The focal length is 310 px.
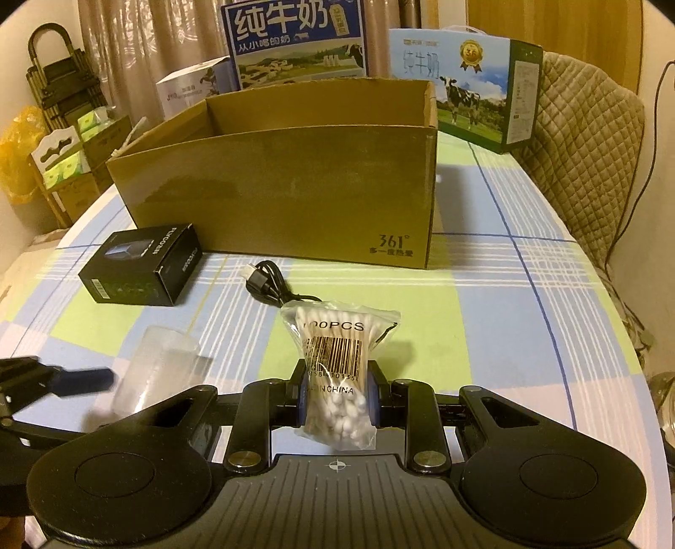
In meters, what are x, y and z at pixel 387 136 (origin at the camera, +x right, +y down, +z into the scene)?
(0.034, -0.103, 0.190)

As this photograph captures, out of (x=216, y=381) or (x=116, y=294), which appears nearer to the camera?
(x=216, y=381)

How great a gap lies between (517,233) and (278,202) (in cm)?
24.2

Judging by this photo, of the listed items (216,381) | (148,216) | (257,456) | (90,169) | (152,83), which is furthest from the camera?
(152,83)

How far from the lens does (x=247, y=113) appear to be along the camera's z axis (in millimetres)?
386

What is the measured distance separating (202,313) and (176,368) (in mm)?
57

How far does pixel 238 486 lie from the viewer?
1.90 inches

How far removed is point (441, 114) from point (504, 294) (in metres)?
0.407

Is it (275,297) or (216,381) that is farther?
(275,297)

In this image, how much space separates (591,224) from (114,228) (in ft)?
3.378

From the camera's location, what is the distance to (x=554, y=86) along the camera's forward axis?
43.7cm

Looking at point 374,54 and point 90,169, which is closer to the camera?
point 90,169

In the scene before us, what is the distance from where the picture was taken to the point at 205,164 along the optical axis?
0.232 metres

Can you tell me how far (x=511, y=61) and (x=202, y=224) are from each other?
467 mm

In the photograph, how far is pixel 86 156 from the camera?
82.6 centimetres

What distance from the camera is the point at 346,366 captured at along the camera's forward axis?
131 millimetres

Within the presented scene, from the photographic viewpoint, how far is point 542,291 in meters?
0.234

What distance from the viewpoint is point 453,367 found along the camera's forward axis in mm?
199

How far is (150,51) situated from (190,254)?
5.503ft

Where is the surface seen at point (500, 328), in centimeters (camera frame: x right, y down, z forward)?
(12.3, 2.7, 21.5)

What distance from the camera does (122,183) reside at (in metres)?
0.270

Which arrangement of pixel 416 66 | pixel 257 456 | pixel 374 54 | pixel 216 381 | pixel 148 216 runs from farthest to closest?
pixel 374 54 > pixel 416 66 > pixel 148 216 > pixel 216 381 > pixel 257 456

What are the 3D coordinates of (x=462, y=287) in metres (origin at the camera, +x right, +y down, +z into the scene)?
(0.104, -0.004, 0.248)
